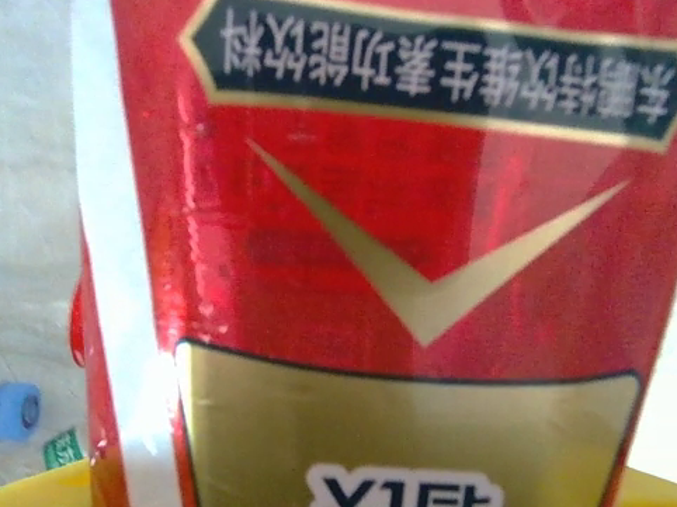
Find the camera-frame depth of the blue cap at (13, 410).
Approximately 28.6 cm
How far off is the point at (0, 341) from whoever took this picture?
Approximately 34.1 cm
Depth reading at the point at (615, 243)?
Approximately 5.2 cm
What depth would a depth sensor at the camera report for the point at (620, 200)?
Approximately 5.2 cm
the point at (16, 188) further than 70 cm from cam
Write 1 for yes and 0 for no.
0
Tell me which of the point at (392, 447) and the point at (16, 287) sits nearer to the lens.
The point at (392, 447)
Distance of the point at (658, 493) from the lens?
Approximately 7.2 cm
